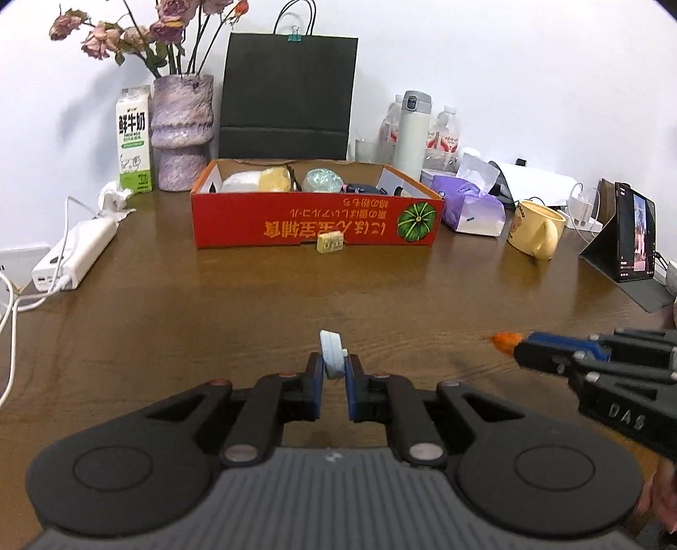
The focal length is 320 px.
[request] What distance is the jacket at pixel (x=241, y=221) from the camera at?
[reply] This photo doesn't show any jacket.
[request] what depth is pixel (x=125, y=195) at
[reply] 42.3 centimeters
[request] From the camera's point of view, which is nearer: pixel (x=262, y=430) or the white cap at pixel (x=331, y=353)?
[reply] pixel (x=262, y=430)
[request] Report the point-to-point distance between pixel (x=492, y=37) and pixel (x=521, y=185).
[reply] 42.5 centimeters
